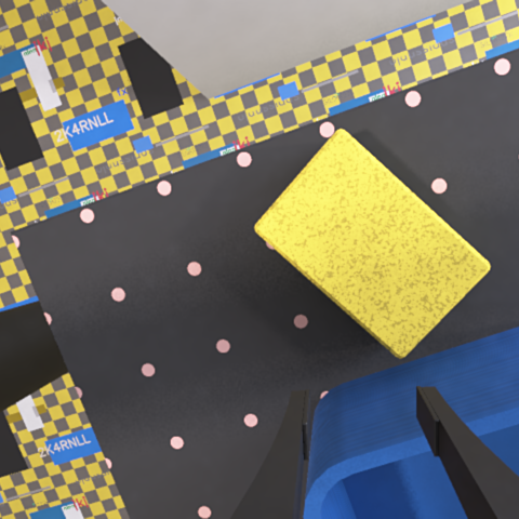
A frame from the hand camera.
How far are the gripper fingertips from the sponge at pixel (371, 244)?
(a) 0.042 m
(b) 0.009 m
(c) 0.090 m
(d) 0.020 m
c
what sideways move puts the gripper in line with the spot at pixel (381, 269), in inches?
right 0.7 in
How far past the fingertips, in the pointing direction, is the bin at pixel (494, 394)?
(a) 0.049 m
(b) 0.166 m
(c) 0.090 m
a
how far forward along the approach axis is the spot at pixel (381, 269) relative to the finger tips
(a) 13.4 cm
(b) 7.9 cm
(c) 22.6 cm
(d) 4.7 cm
b
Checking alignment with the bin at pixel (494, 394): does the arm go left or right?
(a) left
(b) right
b
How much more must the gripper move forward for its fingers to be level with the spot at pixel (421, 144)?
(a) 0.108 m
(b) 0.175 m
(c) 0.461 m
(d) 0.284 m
a
